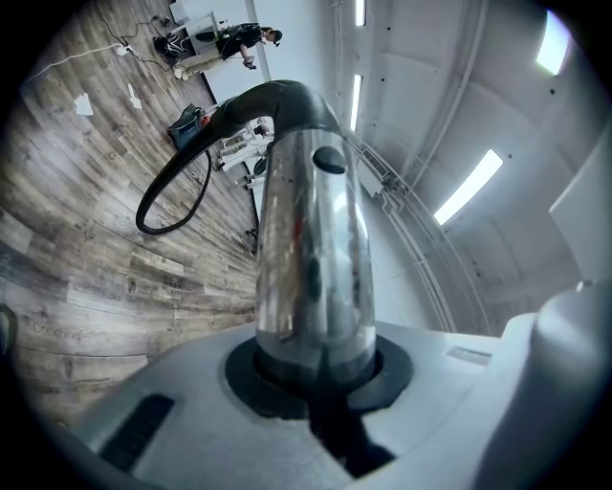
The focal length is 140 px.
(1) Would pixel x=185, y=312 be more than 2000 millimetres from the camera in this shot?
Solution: No.
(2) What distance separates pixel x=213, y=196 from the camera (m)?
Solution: Around 1.70 metres.
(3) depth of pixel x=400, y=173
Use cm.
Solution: Maybe 265 centimetres.
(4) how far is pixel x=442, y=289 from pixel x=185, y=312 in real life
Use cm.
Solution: Just about 351 centimetres.
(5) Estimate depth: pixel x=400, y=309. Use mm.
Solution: Roughly 2384 millimetres from the viewpoint.
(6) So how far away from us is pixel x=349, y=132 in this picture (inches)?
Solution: About 131 inches.
